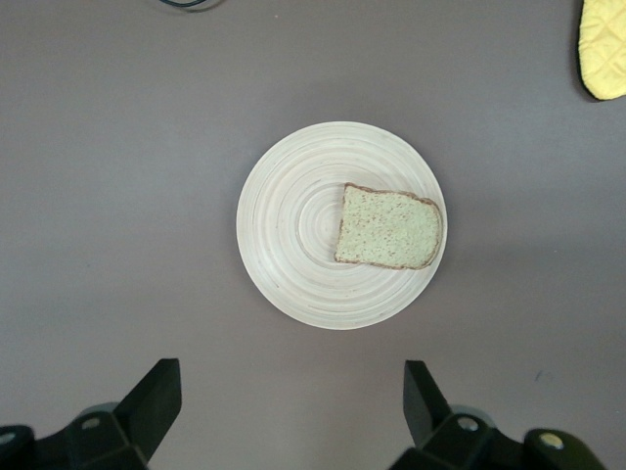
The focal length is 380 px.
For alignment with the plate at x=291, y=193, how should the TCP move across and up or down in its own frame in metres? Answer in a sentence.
The offset is 0.026m left and 0.095m up.
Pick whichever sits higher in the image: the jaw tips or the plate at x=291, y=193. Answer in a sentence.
The plate at x=291, y=193 is higher in the image.
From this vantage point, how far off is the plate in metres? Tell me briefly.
Depth: 0.562m.
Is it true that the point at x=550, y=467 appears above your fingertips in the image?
No.
